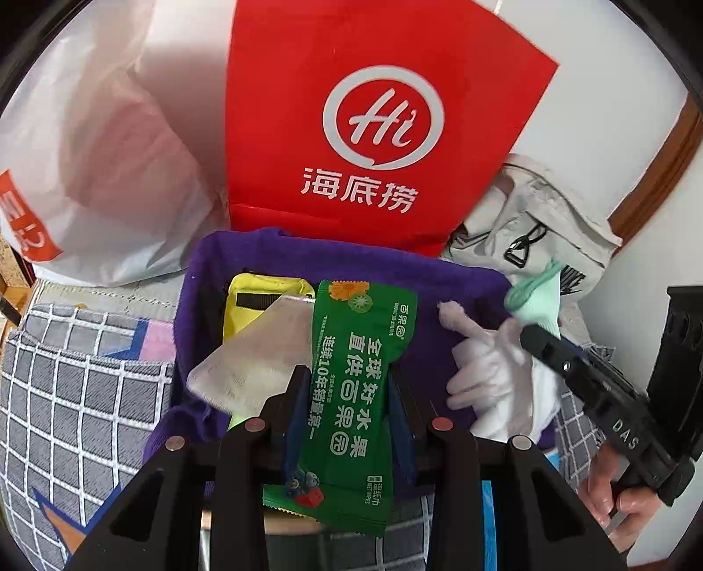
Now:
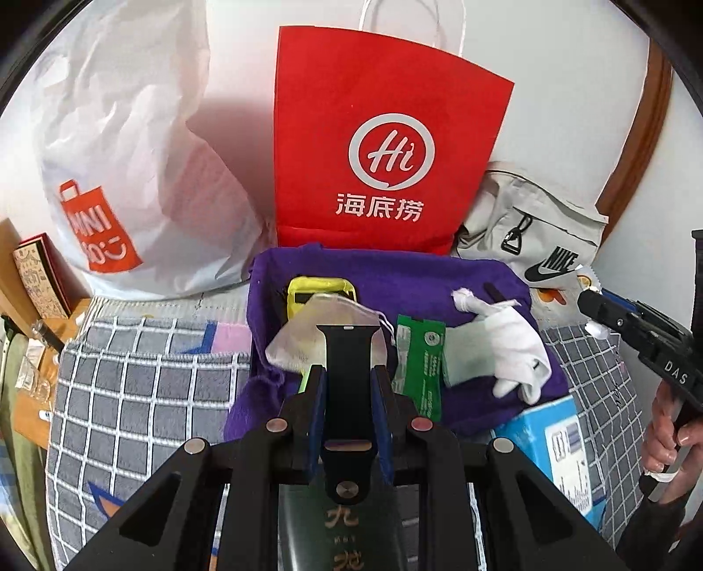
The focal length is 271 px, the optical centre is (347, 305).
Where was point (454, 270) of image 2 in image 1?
[445, 278]
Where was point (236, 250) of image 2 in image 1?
[172, 234]
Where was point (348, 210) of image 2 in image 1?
[317, 190]
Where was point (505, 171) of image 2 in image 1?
[525, 168]
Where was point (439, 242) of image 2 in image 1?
[430, 241]
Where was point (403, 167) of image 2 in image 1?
[397, 141]
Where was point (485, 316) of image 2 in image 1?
[475, 343]
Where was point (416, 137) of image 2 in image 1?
[420, 104]
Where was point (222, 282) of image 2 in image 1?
[156, 271]
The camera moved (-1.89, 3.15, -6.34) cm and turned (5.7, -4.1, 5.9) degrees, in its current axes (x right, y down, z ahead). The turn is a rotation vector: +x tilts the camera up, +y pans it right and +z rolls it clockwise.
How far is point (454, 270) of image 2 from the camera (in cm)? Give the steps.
Same point in image 1: (445, 278)
Lens distortion: too large to triangulate
Estimated depth ≈ 33.4 cm
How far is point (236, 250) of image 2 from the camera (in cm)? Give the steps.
Same point in image 1: (172, 234)
Lens distortion: too large to triangulate
Estimated depth ≈ 26.7 cm
